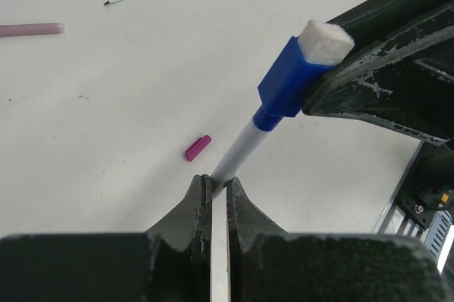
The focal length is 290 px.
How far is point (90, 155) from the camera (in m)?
0.332
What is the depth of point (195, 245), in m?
0.065
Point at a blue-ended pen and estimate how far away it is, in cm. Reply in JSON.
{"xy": [313, 52], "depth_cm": 7.9}
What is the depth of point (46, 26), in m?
0.349
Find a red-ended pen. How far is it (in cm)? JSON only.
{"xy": [53, 28], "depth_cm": 35.2}
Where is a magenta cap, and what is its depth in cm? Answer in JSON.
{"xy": [199, 144], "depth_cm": 37.1}
